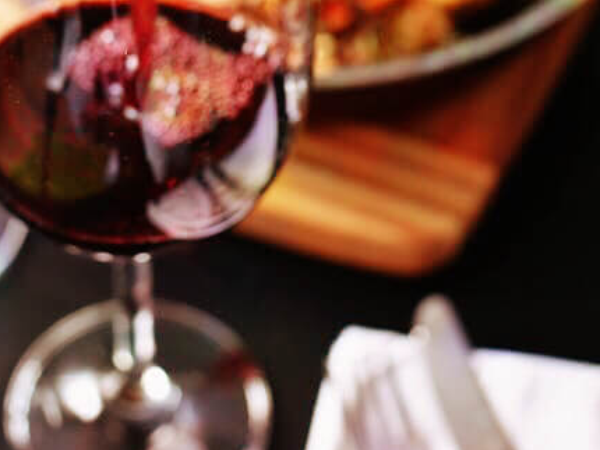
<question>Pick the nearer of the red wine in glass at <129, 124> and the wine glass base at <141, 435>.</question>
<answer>The red wine in glass</answer>
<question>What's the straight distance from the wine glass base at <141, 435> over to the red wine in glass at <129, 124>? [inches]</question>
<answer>Around 5.6 inches</answer>
